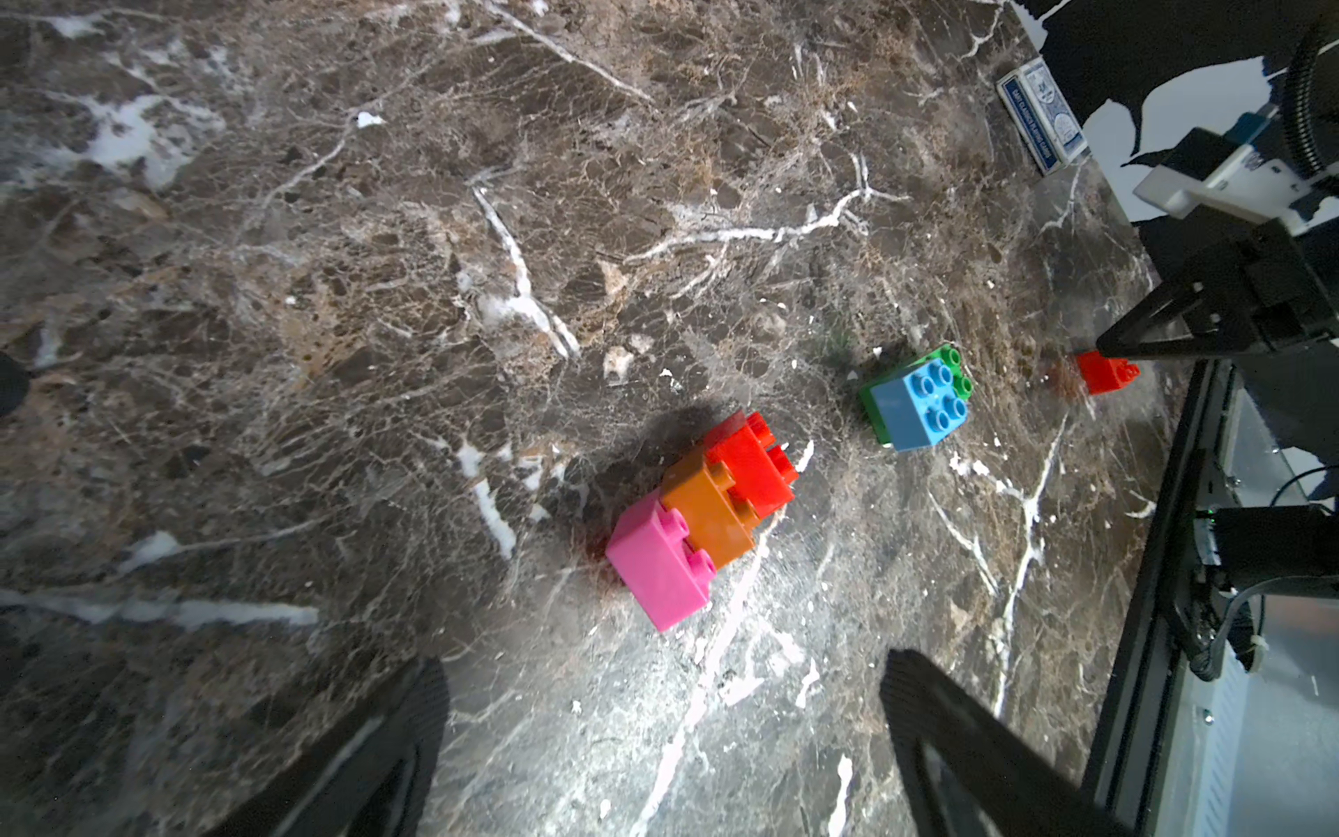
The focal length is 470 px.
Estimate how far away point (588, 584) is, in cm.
16.9
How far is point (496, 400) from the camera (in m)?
0.17
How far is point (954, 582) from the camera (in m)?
0.26
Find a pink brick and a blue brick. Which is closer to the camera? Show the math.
Pink brick: pixel (667, 573), depth ≈ 14.9 cm
Blue brick: pixel (918, 405), depth ≈ 21.6 cm
Compare the depths: 14.9 < 21.6
Closer to the camera: pink brick
